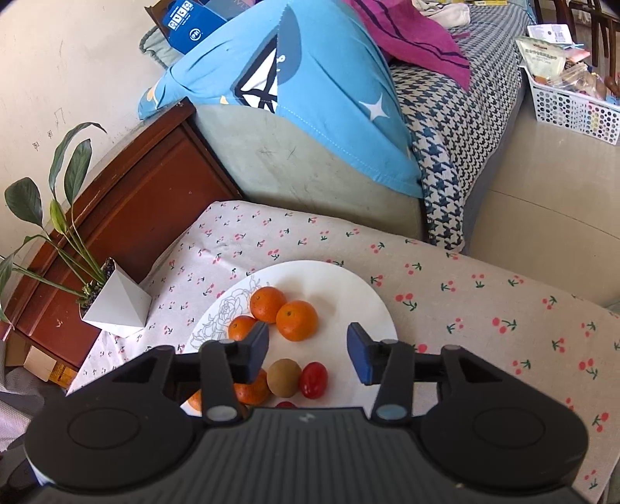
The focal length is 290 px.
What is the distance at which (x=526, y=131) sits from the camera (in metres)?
0.697

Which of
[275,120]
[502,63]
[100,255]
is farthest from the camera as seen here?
[502,63]

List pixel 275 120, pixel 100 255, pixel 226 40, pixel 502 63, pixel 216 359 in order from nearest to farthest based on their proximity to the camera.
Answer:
pixel 216 359, pixel 226 40, pixel 275 120, pixel 100 255, pixel 502 63

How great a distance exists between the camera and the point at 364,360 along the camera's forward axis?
0.096 metres

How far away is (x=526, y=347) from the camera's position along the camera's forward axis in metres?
0.147

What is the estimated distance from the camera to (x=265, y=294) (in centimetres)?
23.9

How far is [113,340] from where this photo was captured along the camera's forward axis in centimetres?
37.1

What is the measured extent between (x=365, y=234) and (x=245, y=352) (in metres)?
0.200

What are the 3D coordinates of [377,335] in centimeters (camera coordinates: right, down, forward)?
(5.0, 5.2, 19.4)

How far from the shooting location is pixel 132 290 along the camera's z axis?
346mm

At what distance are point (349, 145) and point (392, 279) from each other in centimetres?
12.5

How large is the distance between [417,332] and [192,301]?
0.262 metres

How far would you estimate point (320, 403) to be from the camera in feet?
0.615

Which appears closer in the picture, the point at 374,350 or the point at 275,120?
the point at 374,350

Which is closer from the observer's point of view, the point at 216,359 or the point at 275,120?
the point at 216,359

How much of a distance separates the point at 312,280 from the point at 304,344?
57mm

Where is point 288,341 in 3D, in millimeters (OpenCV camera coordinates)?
(-15, 67, 233)

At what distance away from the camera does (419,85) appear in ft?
1.069

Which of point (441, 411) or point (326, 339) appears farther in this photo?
point (326, 339)

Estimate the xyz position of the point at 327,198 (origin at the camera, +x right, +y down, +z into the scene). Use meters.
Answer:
(0.027, -0.077, 0.350)

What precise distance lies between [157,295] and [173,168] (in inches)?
7.87

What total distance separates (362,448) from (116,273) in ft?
1.225

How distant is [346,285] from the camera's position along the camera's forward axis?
0.756ft
